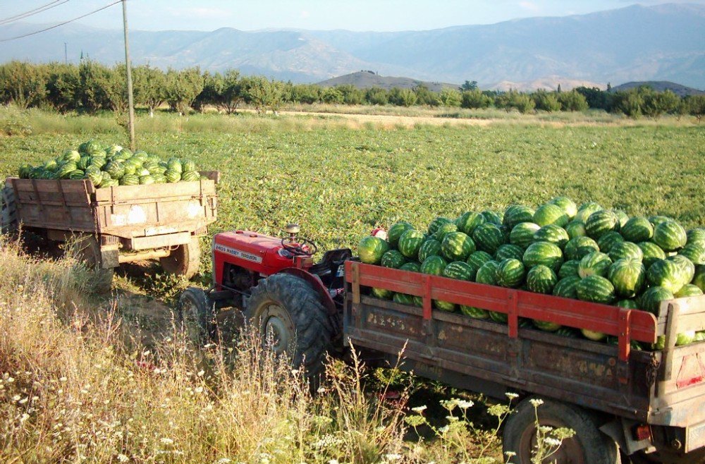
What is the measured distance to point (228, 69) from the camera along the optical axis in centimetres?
6894

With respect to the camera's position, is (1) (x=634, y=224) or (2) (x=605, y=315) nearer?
(2) (x=605, y=315)

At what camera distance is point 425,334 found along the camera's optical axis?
5312 mm

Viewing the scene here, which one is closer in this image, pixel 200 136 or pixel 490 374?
pixel 490 374

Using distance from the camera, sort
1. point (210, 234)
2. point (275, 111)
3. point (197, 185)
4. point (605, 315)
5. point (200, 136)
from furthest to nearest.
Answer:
point (275, 111) → point (200, 136) → point (210, 234) → point (197, 185) → point (605, 315)

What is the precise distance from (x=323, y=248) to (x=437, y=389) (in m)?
5.50

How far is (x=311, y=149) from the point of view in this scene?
27922 mm

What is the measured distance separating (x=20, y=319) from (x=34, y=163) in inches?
773

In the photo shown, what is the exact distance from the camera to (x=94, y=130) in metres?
35.8

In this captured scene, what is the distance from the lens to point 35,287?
717 cm

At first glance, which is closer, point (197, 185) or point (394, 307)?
point (394, 307)

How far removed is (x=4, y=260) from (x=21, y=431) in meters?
5.09

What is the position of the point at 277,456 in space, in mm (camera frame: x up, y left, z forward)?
(-1426, 477, 4215)

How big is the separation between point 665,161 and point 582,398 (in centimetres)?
2424

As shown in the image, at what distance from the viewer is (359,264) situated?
5.86m

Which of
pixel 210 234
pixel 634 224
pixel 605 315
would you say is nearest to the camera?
pixel 605 315

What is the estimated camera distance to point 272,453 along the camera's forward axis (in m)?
4.24

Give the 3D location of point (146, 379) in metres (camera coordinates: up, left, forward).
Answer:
(-1.21, 1.69, 5.46)

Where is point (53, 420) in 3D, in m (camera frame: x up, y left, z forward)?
(-1.31, 2.07, 4.60)

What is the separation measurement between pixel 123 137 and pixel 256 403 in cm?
3005

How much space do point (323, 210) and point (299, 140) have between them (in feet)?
57.7

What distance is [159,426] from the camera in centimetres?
448

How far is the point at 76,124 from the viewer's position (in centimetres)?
3538
